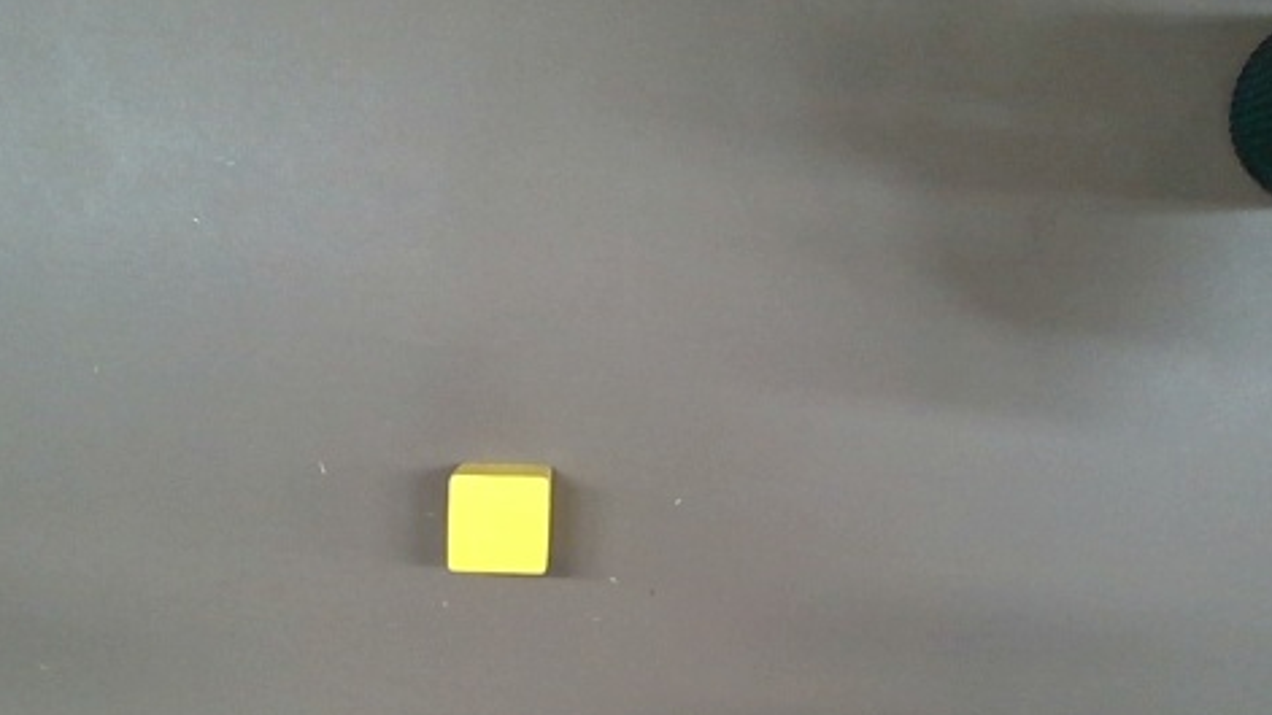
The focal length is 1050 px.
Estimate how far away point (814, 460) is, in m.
0.566
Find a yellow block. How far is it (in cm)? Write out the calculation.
Location: (500, 503)
Edge pixels: (500, 465), (500, 573)
Apparent size = 573 - 465 = 108 px
True size ≈ 5.4 cm
Depth = focal length · true size / apparent size = 1050 · 5.4 / 108 = 52.5 cm
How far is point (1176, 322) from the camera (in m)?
0.555
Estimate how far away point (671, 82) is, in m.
0.535
